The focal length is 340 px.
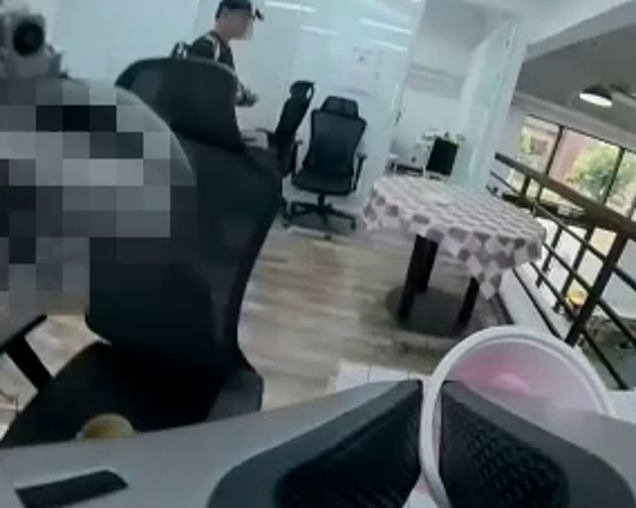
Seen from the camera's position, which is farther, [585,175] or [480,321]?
[585,175]

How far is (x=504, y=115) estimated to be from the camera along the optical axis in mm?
2635

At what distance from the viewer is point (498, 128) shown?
2.705m

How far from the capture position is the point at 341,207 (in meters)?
3.396

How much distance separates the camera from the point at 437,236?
1.382 meters

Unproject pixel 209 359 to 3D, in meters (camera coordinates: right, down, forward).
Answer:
(-0.281, 0.263, 0.889)

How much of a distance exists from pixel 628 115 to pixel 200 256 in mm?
6127

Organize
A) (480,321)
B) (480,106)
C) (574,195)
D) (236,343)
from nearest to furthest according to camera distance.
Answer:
(236,343) → (574,195) → (480,321) → (480,106)

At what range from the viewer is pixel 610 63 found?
10.775 ft

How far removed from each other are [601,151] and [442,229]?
6163 millimetres

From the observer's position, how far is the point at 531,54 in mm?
2467

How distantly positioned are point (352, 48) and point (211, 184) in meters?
2.661

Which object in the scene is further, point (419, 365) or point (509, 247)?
point (419, 365)

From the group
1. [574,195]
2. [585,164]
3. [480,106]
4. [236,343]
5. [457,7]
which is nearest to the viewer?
[236,343]

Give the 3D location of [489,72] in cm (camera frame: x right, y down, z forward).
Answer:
(156.9, -179.7, 272.2)

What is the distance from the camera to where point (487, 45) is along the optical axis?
2.674 meters

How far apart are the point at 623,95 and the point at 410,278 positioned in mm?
4679

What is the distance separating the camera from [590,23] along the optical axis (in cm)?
142.0

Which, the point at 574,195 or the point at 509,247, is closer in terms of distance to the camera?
the point at 509,247

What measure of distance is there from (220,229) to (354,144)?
2.392 metres

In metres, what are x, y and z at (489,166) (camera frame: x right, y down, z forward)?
(1.607, -0.847, 2.886)

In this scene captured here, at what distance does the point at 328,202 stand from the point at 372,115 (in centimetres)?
93.6

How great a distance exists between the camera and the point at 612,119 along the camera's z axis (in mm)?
3731
